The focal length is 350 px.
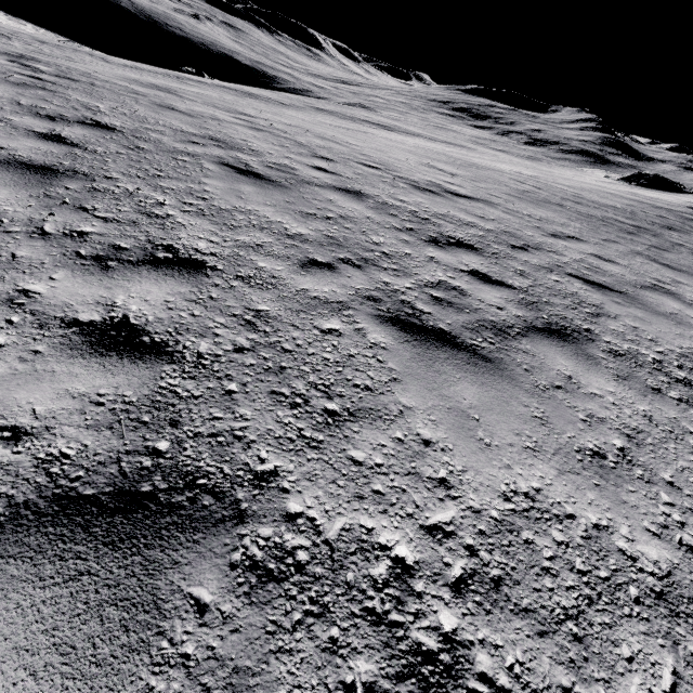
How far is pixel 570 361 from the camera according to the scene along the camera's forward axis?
344 centimetres

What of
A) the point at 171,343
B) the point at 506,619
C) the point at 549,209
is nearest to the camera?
the point at 506,619

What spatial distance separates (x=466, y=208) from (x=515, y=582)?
7180mm

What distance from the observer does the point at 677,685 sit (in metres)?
1.50

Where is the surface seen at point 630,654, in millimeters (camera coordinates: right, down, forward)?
(1271, 1377, 1549)

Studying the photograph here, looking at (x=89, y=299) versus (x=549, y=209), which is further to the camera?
(x=549, y=209)

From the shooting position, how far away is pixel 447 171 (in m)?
10.8

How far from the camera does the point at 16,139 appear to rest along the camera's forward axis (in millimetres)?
4113

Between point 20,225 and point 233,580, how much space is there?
328 centimetres

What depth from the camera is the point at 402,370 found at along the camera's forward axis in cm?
266

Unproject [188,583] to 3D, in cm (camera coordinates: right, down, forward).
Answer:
(-61, 92, 135)

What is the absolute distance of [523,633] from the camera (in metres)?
1.50

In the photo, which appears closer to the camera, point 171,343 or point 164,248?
point 171,343

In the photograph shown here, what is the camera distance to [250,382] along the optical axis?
2191mm

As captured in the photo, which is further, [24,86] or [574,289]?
[24,86]

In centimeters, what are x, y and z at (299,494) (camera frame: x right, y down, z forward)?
(-23, 74, 172)

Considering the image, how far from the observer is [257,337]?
2.53 m

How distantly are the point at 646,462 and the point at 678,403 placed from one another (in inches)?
50.7

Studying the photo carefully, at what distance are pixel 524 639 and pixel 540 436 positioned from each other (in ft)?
4.35

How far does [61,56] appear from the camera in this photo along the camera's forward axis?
30344 millimetres

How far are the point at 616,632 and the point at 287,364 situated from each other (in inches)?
86.5

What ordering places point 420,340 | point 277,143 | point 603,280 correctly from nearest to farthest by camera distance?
point 420,340 → point 603,280 → point 277,143

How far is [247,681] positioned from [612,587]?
179 cm
